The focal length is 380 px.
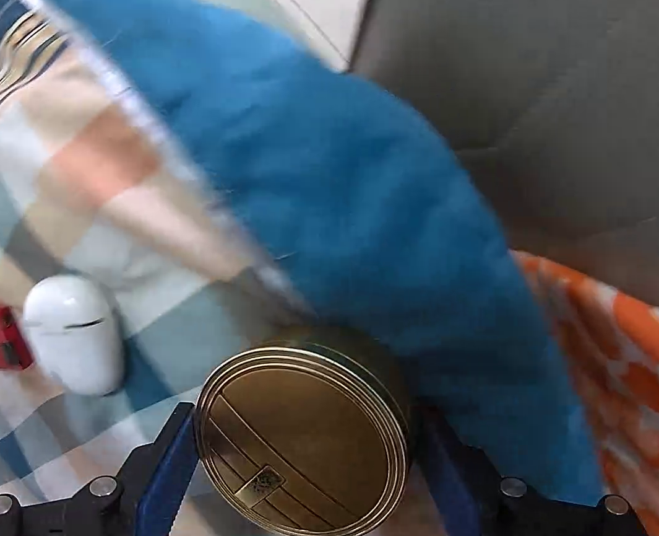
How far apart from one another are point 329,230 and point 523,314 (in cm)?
5.8

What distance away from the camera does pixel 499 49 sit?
0.342 feet

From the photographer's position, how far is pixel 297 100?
0.300 ft

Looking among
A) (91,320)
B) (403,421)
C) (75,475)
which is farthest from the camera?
(75,475)

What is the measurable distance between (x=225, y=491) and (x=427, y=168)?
0.105 m

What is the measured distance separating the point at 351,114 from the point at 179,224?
0.175ft

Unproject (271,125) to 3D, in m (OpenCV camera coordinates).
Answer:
(-0.014, -0.037, 0.092)

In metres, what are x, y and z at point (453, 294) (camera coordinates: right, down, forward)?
(0.032, 0.006, 0.096)

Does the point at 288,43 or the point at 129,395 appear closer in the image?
the point at 288,43

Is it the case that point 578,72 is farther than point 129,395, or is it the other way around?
point 129,395

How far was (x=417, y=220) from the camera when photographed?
96mm

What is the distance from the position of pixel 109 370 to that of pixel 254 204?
0.077 meters

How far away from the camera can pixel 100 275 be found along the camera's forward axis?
0.358 ft

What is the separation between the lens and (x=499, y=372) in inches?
3.90

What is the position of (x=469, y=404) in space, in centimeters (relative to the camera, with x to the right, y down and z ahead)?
(4.2, 3.9, 10.2)

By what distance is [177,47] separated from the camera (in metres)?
0.089

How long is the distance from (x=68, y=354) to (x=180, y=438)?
2.16 inches

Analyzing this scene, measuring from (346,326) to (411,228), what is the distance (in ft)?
0.101

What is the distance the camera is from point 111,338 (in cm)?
10.9

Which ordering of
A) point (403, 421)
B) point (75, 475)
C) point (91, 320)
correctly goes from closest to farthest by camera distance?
point (403, 421) < point (91, 320) < point (75, 475)

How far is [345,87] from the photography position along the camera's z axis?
94 millimetres

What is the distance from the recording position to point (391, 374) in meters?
0.093

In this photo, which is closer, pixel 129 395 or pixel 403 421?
pixel 403 421
